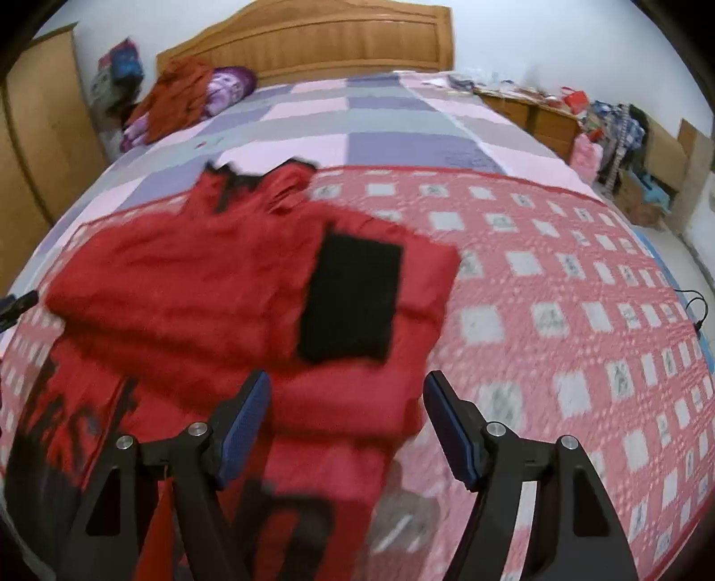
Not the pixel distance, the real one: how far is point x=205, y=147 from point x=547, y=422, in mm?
around 956mm
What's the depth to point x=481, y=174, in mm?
around 404mm
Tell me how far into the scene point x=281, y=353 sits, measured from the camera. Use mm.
around 148mm
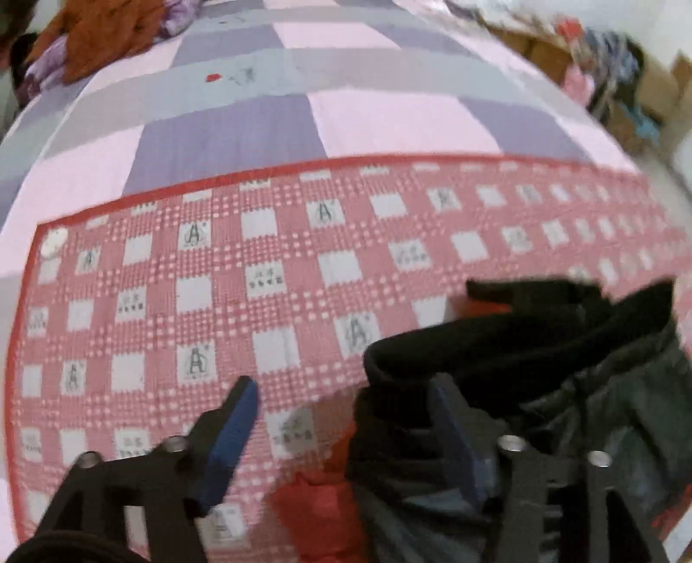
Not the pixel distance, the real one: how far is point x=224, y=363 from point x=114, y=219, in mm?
around 236mm
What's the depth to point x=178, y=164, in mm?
around 289mm
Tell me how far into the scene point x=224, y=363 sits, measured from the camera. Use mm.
around 205mm
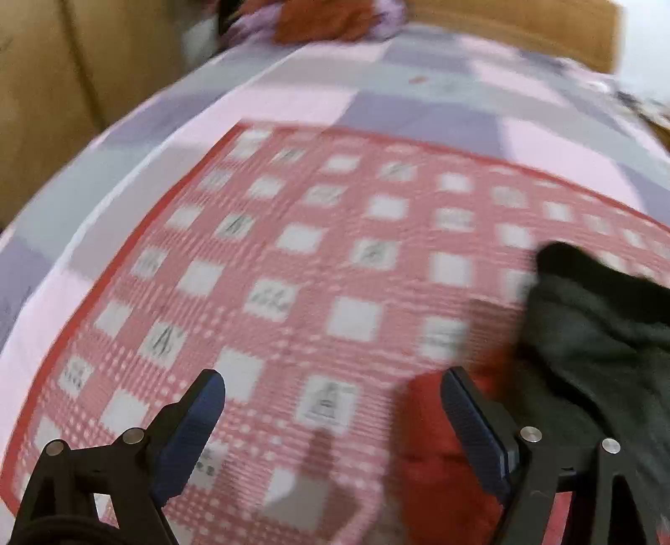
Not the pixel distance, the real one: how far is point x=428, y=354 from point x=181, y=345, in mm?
around 184mm
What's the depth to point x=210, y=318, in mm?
around 193mm
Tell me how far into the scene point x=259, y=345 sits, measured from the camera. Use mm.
around 181mm
